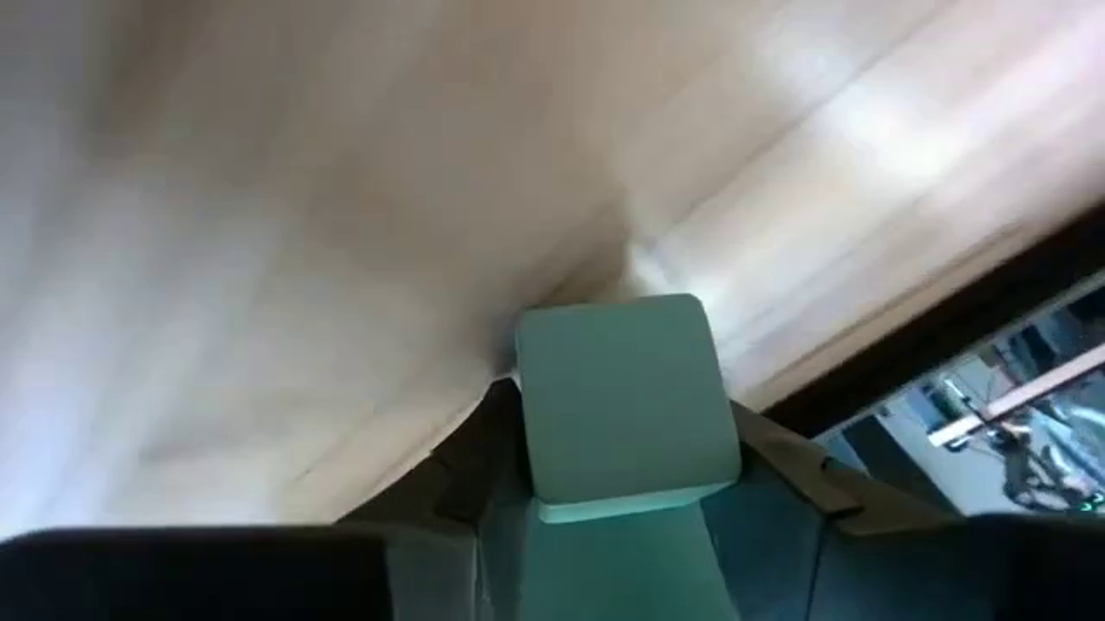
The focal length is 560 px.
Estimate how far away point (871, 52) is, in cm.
7.8
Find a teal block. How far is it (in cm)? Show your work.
Position in the image: (631, 430)
Opposite edges: (613, 304), (642, 509)
Apparent span = √((642 - 613)² + (509 - 304)²) = 207 px
Physical span ≈ 3.1 cm
Depth = focal length · physical span / apparent span = 560 · 3.1 / 207 = 8.4 cm
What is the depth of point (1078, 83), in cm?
11.4
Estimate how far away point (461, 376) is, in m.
0.108
